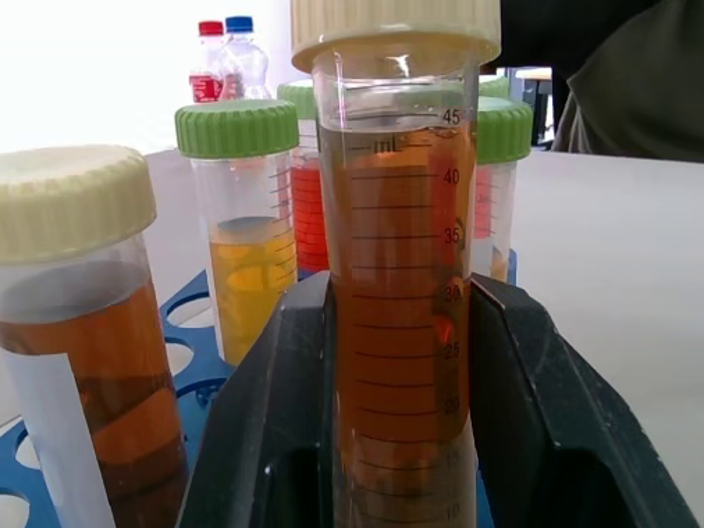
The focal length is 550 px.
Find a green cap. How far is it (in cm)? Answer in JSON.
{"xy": [238, 128], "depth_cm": 14.9}
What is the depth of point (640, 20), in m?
0.677
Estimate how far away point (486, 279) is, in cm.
9.4
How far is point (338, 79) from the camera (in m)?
0.082
